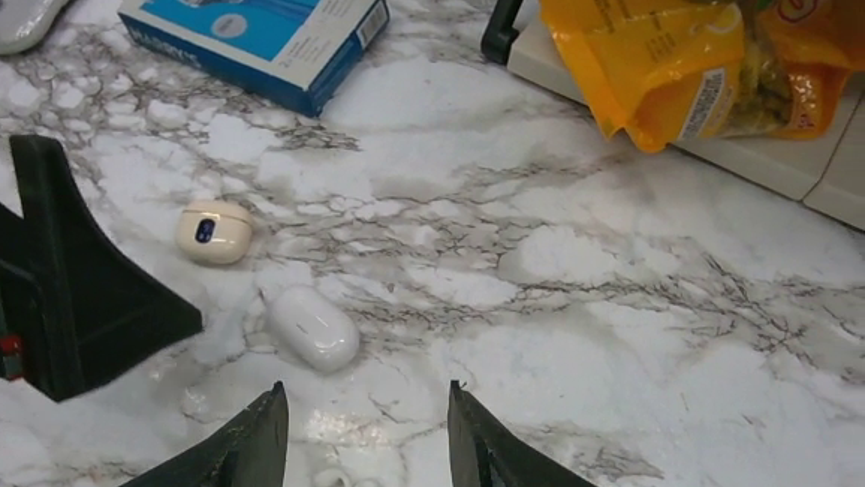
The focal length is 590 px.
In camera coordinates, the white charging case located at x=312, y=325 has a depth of 14.8 inches.
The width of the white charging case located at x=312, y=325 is 1.5 inches.
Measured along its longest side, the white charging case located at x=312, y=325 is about 2.5 inches.
